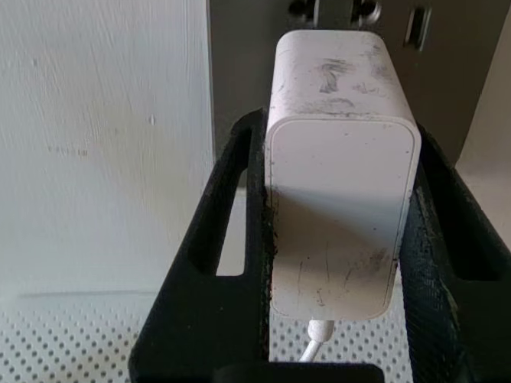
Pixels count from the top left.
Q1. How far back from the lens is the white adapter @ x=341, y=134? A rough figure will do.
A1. Approximately 10 centimetres.

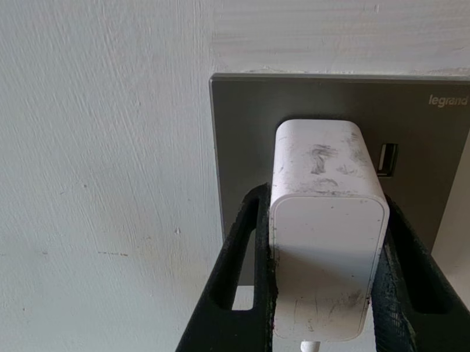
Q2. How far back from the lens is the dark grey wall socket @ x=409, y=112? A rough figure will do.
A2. Approximately 13 centimetres.

